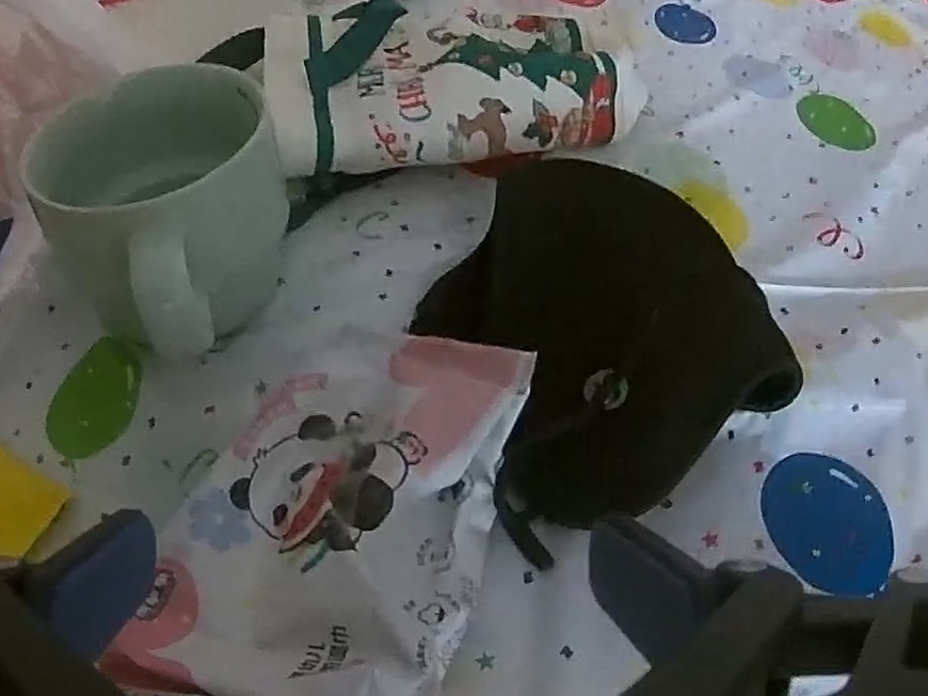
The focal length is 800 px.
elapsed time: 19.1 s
How wide is the hard green mug at (171, 206), so I know how far to open the claw in centimetres? Number only.
7.8
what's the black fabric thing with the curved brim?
a cap
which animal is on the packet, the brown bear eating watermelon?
It's a black and white panda, not a brown bear.
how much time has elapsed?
19.1 s
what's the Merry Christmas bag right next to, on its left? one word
mug
